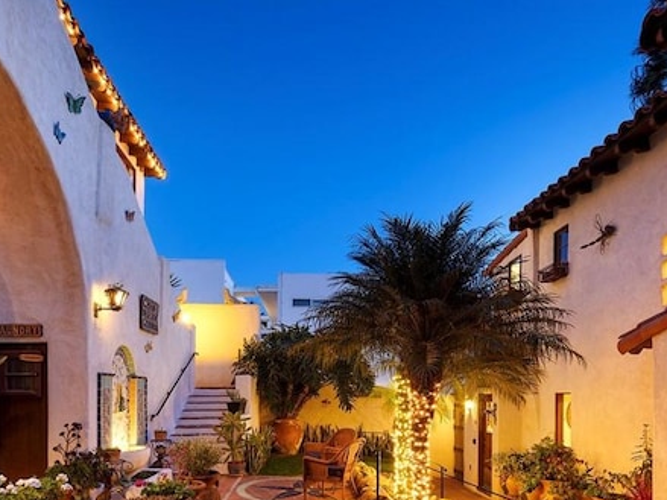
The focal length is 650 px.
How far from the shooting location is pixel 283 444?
1953 centimetres

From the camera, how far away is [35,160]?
29.8 ft

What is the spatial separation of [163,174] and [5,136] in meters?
9.64

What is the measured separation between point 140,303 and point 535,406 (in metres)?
8.86

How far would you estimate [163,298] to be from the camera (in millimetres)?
16520

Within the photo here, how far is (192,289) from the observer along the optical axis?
33783 mm

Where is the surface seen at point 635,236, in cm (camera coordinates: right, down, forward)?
(484, -21, 1050)

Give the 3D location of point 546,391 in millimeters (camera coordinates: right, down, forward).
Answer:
(4425, 2951, 13458)

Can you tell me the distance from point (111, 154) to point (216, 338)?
1215 centimetres

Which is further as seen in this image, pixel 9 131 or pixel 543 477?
pixel 543 477

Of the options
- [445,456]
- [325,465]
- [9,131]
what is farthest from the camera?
[445,456]

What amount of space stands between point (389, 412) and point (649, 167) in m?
14.0

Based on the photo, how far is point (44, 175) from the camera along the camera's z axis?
9282 millimetres

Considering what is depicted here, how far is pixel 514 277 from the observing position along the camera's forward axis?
16.3m

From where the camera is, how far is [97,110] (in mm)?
12581

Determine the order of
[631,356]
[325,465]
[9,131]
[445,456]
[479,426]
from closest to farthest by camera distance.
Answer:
[9,131], [631,356], [325,465], [479,426], [445,456]

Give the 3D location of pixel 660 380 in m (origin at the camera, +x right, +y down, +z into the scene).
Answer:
(3.83, 1.54, 7.63)

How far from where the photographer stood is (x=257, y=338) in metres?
22.4

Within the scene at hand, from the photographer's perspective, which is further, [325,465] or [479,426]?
[479,426]

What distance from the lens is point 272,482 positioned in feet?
46.4

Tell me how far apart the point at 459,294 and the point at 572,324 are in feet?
8.85

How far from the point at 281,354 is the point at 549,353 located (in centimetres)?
980

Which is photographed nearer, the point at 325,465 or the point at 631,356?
the point at 631,356
